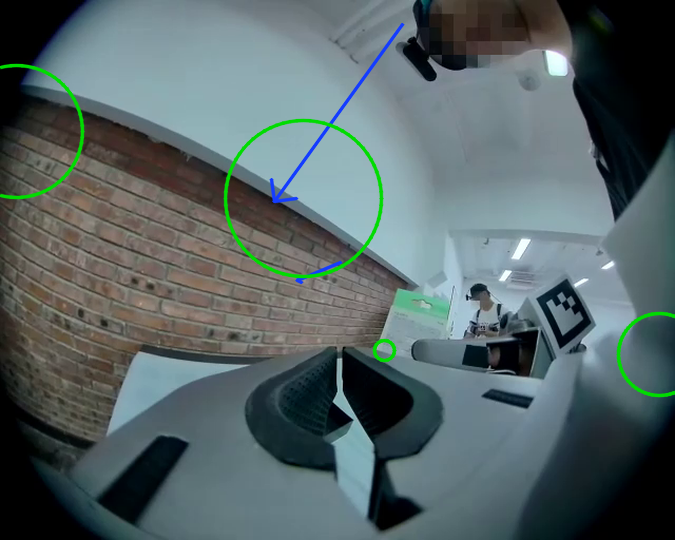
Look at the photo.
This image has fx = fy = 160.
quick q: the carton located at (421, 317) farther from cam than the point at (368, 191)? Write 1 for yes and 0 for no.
0
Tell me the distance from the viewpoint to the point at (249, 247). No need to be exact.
57 centimetres
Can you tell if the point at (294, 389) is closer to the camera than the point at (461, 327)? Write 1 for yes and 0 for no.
1
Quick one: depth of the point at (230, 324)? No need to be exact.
53 centimetres
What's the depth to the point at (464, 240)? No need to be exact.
340 centimetres
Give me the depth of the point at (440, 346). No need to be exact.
14 centimetres
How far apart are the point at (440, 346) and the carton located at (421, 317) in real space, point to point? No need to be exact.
4 centimetres
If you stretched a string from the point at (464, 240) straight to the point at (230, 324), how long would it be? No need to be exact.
472 centimetres
